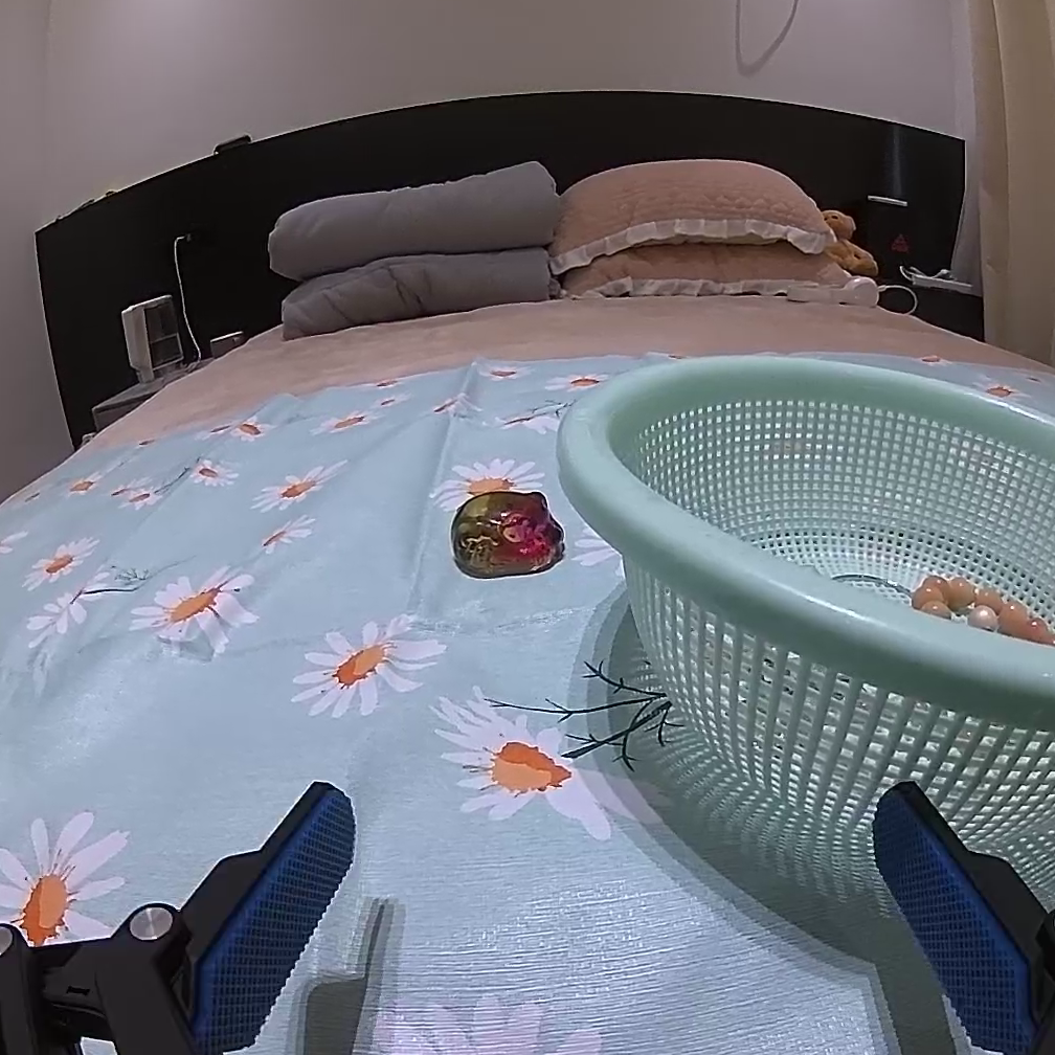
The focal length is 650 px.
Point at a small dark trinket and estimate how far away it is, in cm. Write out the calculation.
Pixel: (498, 533)
Edges: (451, 538), (561, 528)
Size in the image = sqrt((561 - 451)^2 + (538 - 528)^2) = 110 px
Actual size ≈ 4.5 cm
Depth = focal length * actual size / size in the image = 650 * 4.5 / 110 = 26.6 cm
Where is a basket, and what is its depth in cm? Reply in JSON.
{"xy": [771, 499], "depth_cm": 25.2}
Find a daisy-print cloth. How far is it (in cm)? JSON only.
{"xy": [562, 990], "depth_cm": 11.2}
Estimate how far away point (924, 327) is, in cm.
94.3
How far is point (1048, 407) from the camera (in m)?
0.486
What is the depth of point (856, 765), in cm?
10.8
